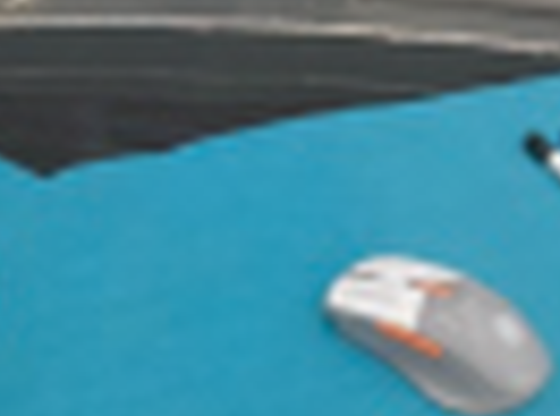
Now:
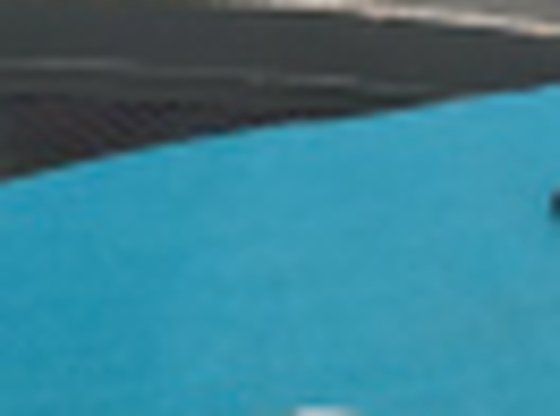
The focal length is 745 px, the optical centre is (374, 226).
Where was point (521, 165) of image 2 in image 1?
[501, 127]
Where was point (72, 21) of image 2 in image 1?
[177, 43]
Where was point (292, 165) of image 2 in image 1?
[368, 128]
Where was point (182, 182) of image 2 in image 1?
[307, 137]
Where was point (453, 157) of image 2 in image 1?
[460, 123]
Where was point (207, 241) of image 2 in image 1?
[333, 165]
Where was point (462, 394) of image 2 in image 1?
[480, 227]
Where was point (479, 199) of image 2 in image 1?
[478, 144]
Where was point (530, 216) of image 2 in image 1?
[508, 152]
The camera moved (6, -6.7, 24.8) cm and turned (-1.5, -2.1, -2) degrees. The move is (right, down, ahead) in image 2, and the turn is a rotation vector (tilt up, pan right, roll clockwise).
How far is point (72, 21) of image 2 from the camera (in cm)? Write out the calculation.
In image 1: (177, 43)
Lens distortion: too large to triangulate
Depth by eye ~ 54.9 cm
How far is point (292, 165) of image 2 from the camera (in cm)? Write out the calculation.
In image 1: (368, 128)
Lens distortion: small
With the camera's turn undone = (368, 128) rotated by (1.5, 2.1, 2) degrees = (399, 108)
Disparity in x = 399 - 292 = 107 px
Pixels from centre = 399 - 374 = 25 px
Depth = (focal length * move right - pixels from centre * move ahead) / disparity = (745 * 6 - 25 * 24.8) / 107 = (4470 - 620) / 107 = 3850 / 107 = 36.0 cm
